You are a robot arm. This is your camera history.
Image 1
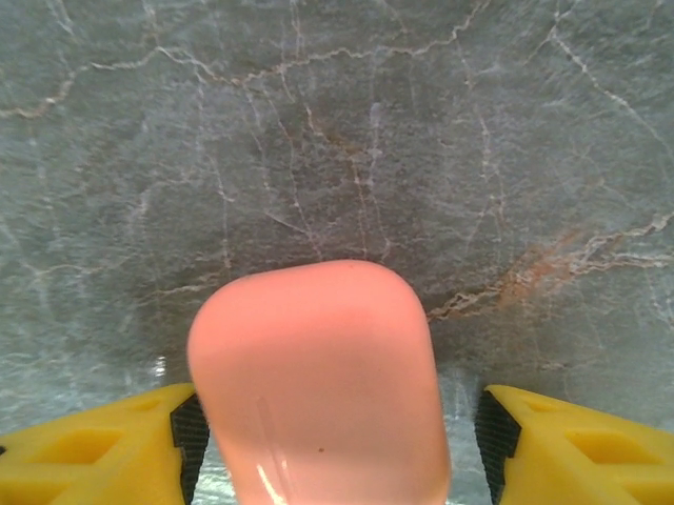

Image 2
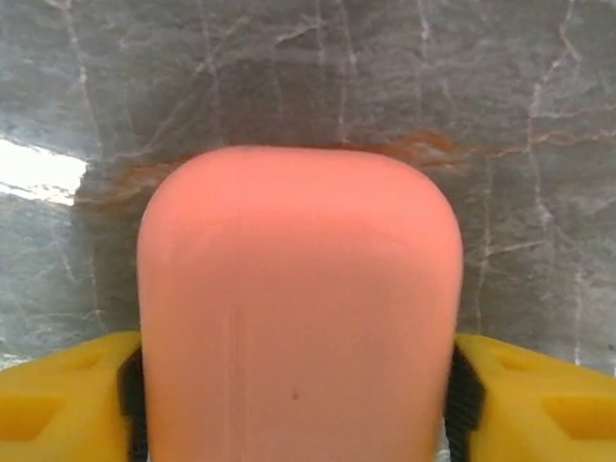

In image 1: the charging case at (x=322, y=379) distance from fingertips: 25 mm
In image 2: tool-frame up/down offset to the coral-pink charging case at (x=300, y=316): 21 mm up
